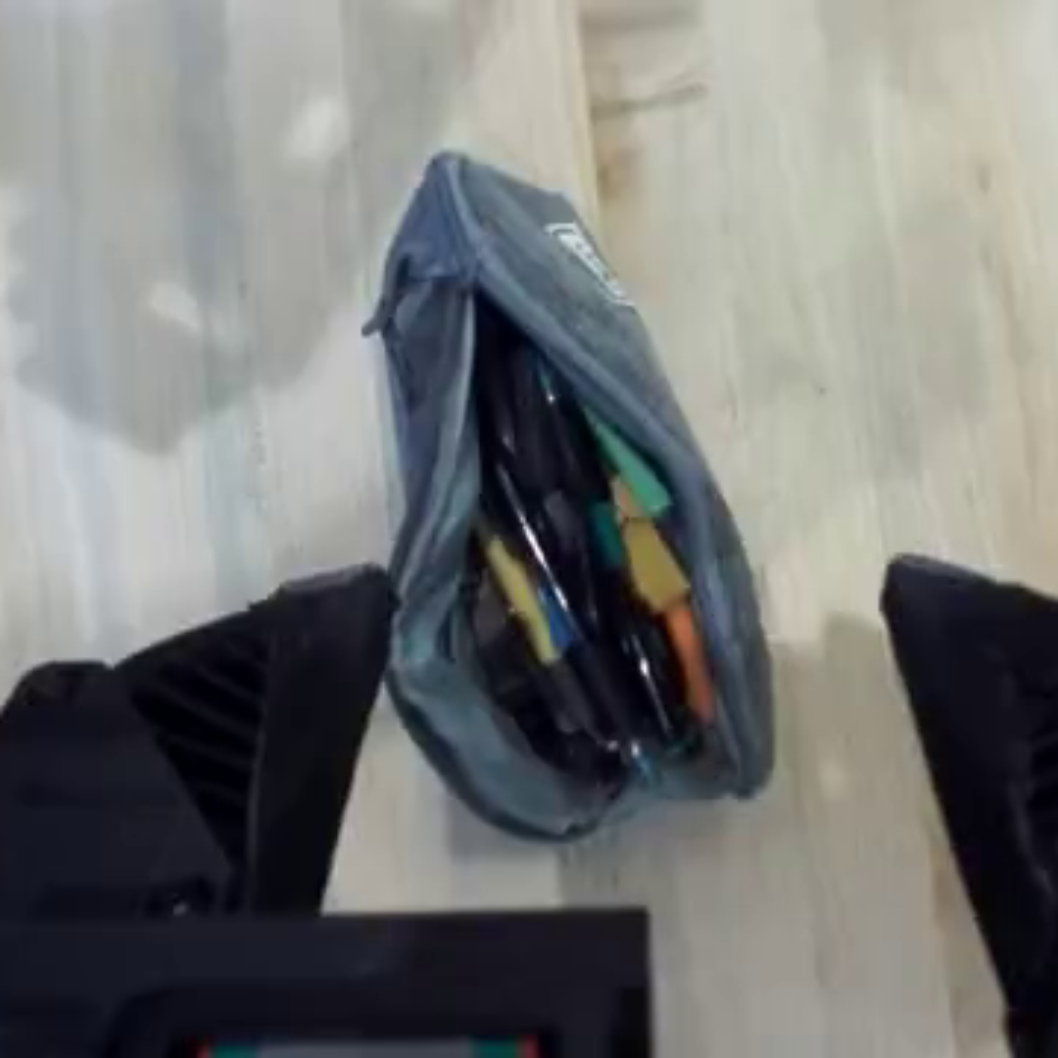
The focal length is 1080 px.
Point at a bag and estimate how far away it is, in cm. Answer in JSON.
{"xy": [492, 248], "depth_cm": 31.5}
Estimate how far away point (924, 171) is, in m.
0.407
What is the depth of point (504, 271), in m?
0.313
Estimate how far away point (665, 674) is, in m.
0.373
